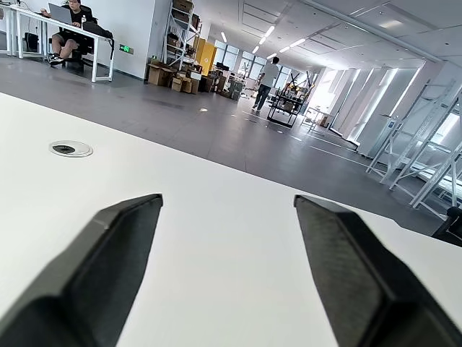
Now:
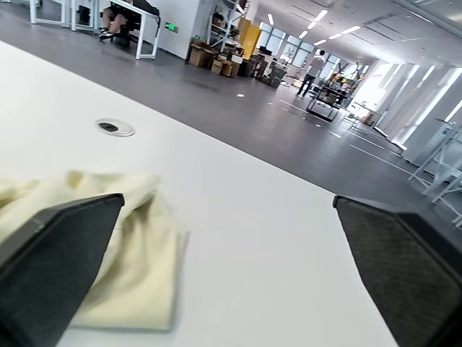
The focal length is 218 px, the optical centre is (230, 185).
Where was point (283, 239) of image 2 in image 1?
[251, 235]
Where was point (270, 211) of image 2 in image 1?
[237, 212]
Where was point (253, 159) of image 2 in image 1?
[217, 166]
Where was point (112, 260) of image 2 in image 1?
hidden
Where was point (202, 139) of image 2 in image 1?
[165, 152]
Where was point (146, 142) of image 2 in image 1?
[106, 160]
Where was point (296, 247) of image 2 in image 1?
[263, 241]
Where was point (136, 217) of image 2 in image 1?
hidden
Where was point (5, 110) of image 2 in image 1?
out of view
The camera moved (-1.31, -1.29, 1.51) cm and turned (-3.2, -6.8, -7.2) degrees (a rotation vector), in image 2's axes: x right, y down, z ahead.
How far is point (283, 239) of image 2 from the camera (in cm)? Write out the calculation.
Same point in image 1: (251, 235)
Lens distortion: small
Corrected for the turn = (251, 235) rotated by (3.2, 6.8, 7.2) degrees = (271, 227)
Disparity in x = 271 − 283 = -12 px
Pixels from centre = 271 − 230 = 41 px
Depth = (focal length × move right − pixels from centre × move ahead) ÷ disparity = (218 × (-1.31) − 41 × 1.51) ÷ (-12) = (-285.58 − 61.91) ÷ (-12) = -347.49 ÷ (-12) = 29.0 cm
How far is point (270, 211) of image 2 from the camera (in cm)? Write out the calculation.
Same point in image 1: (237, 212)
Lens distortion: small
Corrected for the turn = (237, 212) rotated by (3.2, 6.8, 7.2) degrees = (260, 202)
Disparity in x = 260 − 270 = -10 px
Pixels from centre = 260 − 230 = 30 px
Depth = (focal length × move right − pixels from centre × move ahead) ÷ disparity = (218 × (-1.31) − 30 × 1.51) ÷ (-10) = (-285.58 − 45.3) ÷ (-10) = -330.88 ÷ (-10) = 33.1 cm
